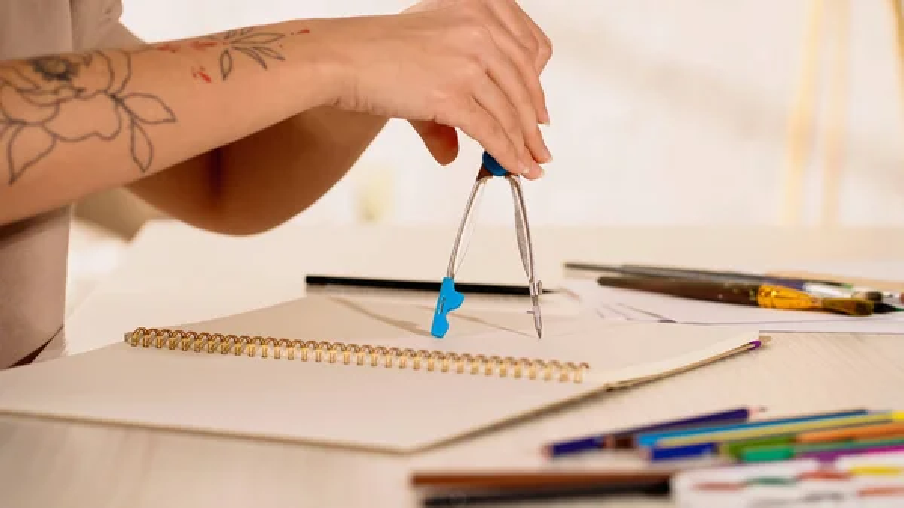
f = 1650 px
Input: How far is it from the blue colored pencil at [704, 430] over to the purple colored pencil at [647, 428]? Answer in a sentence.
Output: The distance is about 1.4 in.
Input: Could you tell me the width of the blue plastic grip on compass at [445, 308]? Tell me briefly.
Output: Close to 0.6 in.
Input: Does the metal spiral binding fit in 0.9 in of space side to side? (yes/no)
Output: yes
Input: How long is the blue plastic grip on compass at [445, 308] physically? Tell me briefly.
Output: Around 1.5 in, longest side.
